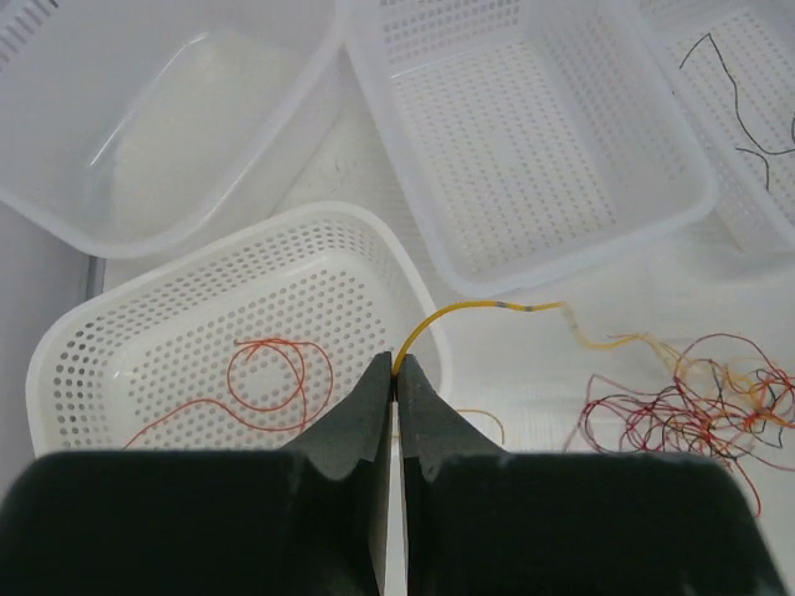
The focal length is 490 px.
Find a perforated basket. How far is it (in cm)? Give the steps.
Pixel: (373, 236)
Edges: (33, 442), (415, 268)
Span in the image = √((415 - 33)² + (442 - 268)²) = 420 px
True span ≈ 36.2 cm
Depth = focal length · true span / span in the image = 490 · 36.2 / 420 = 42.2 cm
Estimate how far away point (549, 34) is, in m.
0.55
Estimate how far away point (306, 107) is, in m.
0.44
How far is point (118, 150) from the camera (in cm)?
57.8
